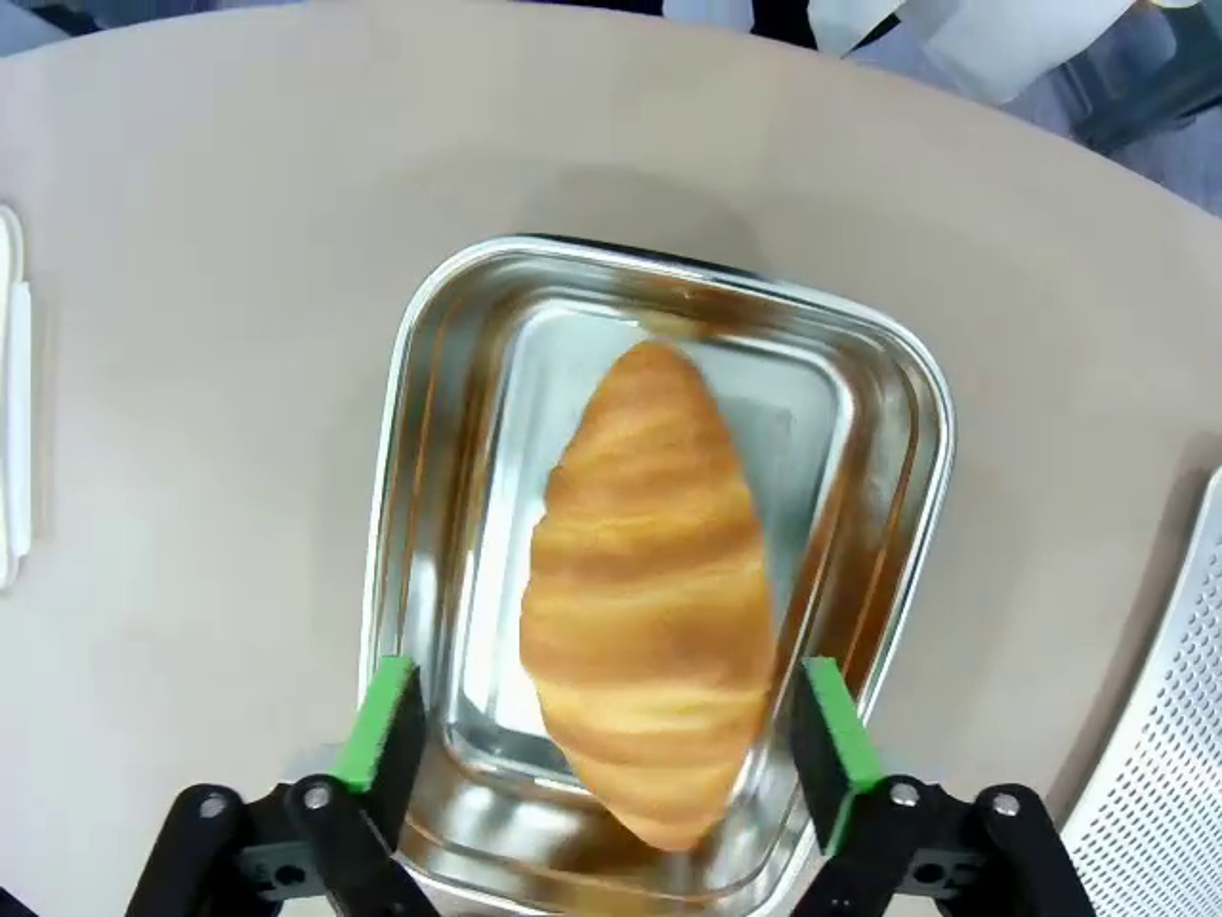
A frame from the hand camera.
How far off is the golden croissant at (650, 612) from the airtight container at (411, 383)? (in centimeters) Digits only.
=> 7.8
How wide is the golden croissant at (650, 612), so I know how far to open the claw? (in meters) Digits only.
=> 0.066
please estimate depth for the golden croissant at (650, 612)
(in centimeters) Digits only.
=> 16.4
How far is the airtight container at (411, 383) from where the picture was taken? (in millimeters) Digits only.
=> 155
